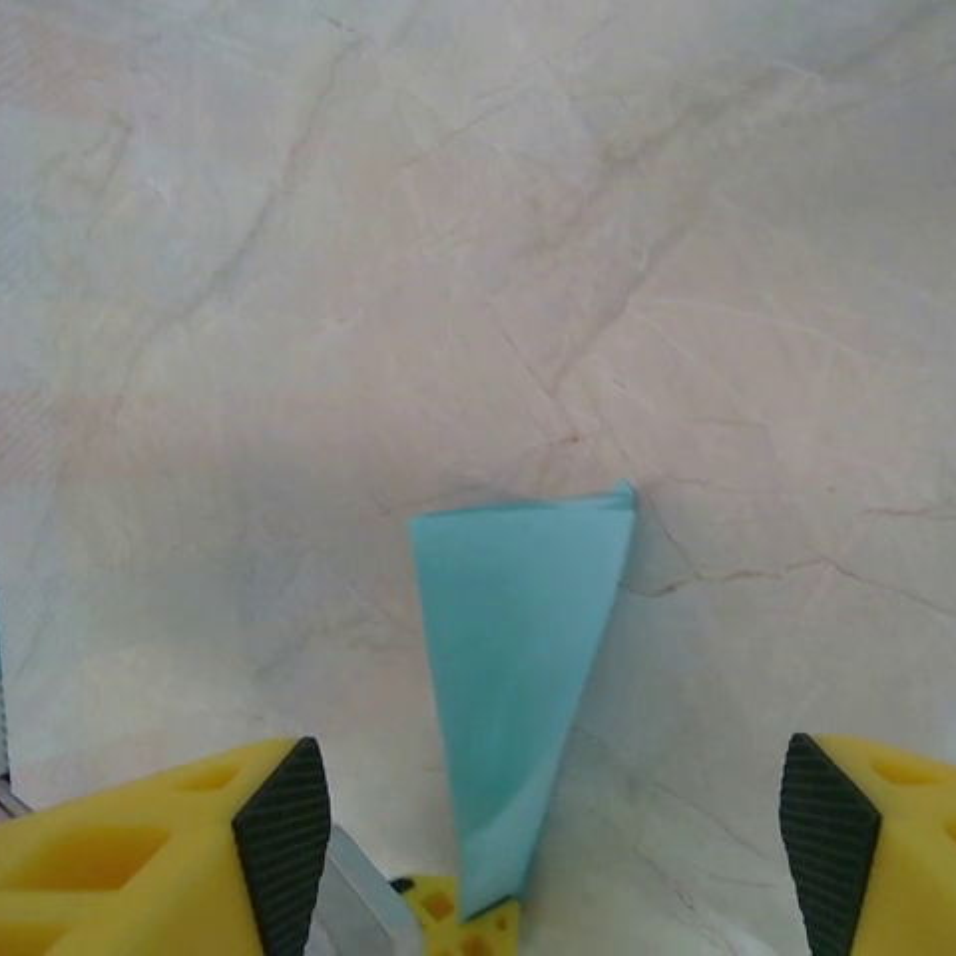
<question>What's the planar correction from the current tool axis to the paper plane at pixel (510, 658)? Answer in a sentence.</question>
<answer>It's 0.012 m left and 0.090 m down in the gripper's frame.</answer>
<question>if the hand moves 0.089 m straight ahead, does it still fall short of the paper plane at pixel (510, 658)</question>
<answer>Yes.</answer>
